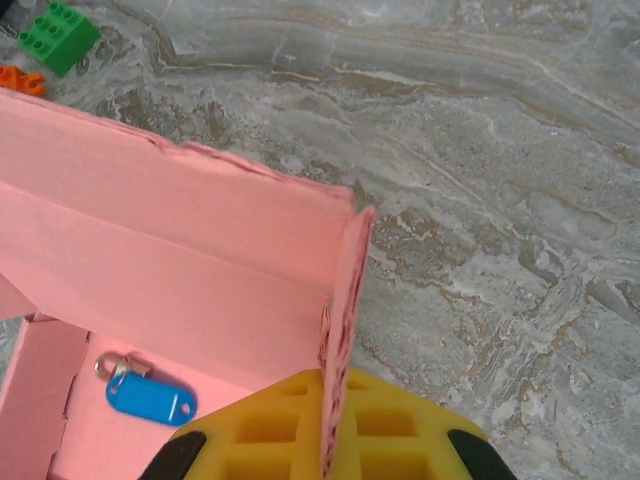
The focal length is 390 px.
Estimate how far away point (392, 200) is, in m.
0.251
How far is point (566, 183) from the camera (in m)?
0.243
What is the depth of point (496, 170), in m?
0.250
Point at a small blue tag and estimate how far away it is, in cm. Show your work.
Location: (136, 395)
Edge pixels: (107, 387), (195, 411)
Apparent span = √((195 - 107)² + (411 - 387)²) = 91 px
Real span ≈ 4.8 cm
Depth = focal length × real span / apparent span = 390 × 4.8 / 91 = 20.6 cm
